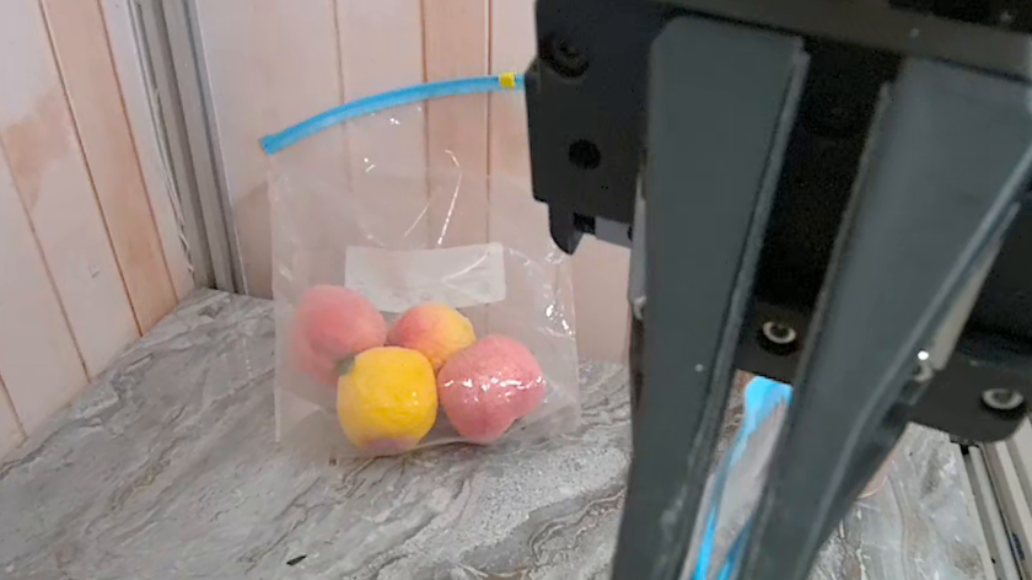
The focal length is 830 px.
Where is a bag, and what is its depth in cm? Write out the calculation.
Location: (428, 340)
Endpoints: (399, 91), (432, 443)
Apparent span = sqrt((432 - 399)**2 + (443 - 91)**2) = 354 px
Actual span ~ 28.0 cm
Depth = focal length * actual span / apparent span = 830 * 28.0 / 354 = 65.6 cm
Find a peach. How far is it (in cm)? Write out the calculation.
Location: (493, 381)
Endpoints: (448, 418), (531, 354)
Apparent span = sqrt((531 - 448)**2 + (418 - 354)**2) = 105 px
Actual span ~ 7.3 cm
Depth = focal length * actual span / apparent span = 830 * 7.3 / 105 = 57.7 cm
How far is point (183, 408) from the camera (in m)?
0.64
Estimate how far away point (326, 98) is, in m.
0.68
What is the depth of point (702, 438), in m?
0.10
